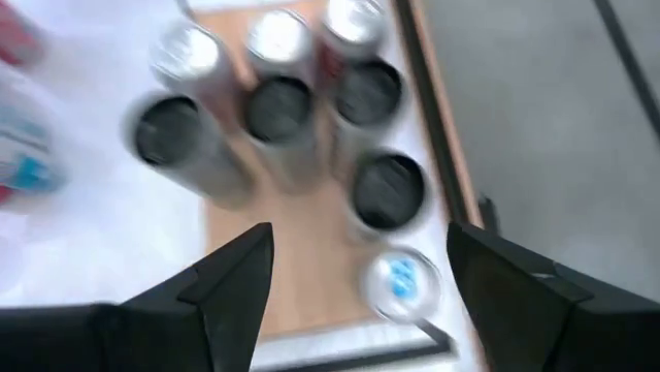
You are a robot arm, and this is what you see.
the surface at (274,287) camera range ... 35 cm
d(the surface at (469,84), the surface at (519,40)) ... 32 cm
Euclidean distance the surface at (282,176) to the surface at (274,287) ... 12 cm
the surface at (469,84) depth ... 142 cm
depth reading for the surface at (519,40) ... 146 cm
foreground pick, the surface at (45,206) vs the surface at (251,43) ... the surface at (251,43)
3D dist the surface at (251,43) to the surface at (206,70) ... 4 cm
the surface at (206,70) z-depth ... 27 cm
